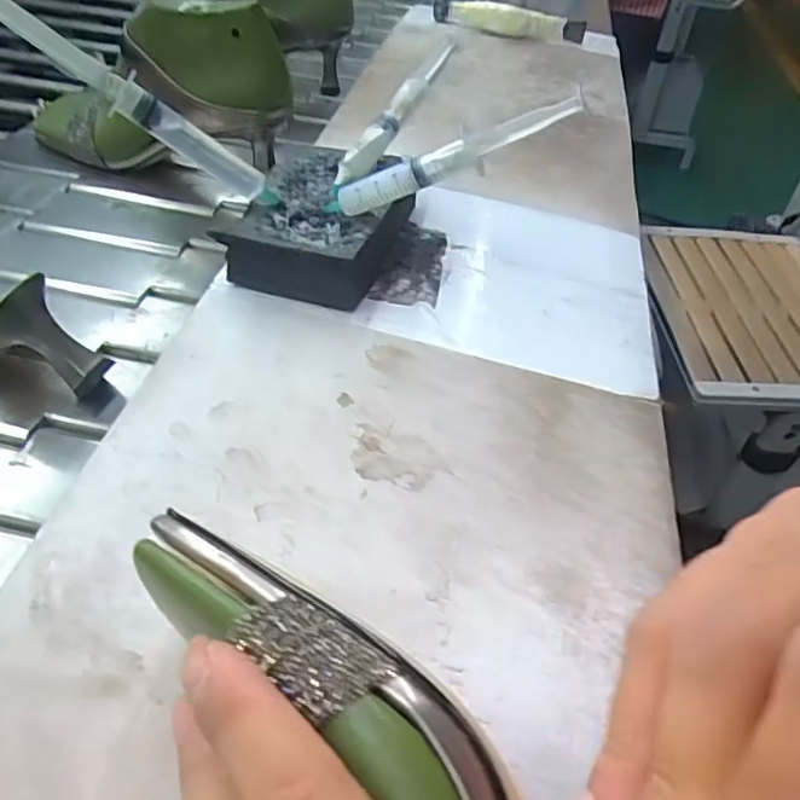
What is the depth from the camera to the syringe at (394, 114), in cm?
43.6
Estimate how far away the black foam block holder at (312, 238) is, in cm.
41.1
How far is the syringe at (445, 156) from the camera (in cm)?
35.5
